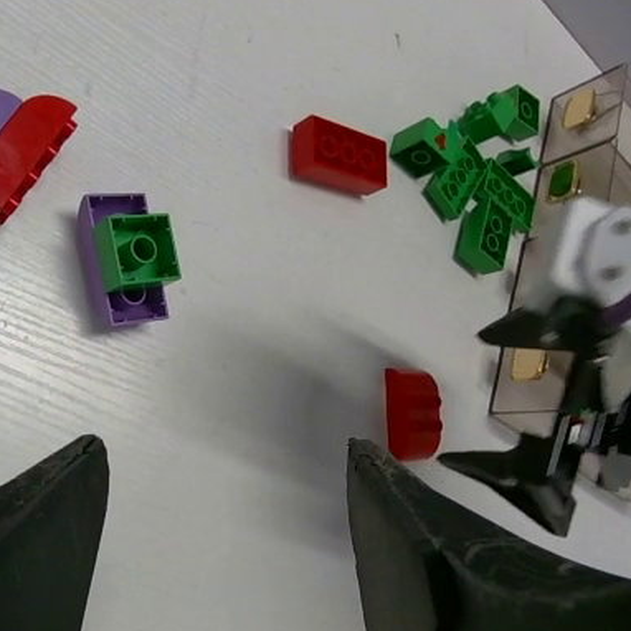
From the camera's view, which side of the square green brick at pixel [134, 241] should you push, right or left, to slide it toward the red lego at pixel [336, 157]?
Left.

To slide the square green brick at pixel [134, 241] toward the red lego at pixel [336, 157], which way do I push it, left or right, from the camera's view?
Right.

